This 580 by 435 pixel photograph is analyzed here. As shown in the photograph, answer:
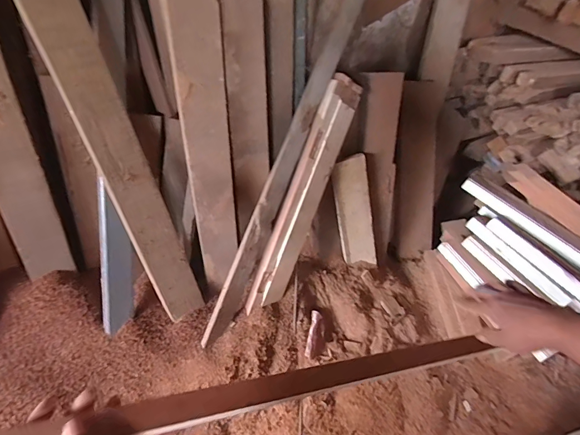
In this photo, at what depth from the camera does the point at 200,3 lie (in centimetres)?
77.4

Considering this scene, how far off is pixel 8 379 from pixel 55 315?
0.19m

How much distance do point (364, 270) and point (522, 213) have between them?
674mm

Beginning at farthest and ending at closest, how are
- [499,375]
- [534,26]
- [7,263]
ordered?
[534,26] > [499,375] > [7,263]

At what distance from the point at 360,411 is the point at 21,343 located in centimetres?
109.7

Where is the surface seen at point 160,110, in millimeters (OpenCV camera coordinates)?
(-410, -338, 1122)

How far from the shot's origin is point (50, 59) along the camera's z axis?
2.584ft

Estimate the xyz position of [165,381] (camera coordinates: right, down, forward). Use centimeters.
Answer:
(-39.0, 51.3, 110.6)

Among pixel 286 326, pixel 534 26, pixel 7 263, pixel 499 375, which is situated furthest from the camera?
pixel 534 26

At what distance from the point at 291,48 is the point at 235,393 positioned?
0.99m

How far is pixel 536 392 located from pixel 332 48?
4.985ft

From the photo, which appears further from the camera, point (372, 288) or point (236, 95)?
point (372, 288)

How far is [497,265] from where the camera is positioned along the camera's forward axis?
135.0 cm

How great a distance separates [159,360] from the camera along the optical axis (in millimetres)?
1119

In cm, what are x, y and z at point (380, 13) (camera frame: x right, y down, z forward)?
(46.6, -105.3, 182.4)

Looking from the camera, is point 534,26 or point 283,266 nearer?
point 283,266

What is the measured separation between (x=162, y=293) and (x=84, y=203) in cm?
35.8

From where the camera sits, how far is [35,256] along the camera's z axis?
3.347 feet

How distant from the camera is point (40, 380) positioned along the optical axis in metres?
1.00

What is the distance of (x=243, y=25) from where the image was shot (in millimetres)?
868

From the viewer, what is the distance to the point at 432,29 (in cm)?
171.6

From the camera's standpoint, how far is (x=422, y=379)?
52.74 inches

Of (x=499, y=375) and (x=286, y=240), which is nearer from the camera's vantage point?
(x=286, y=240)
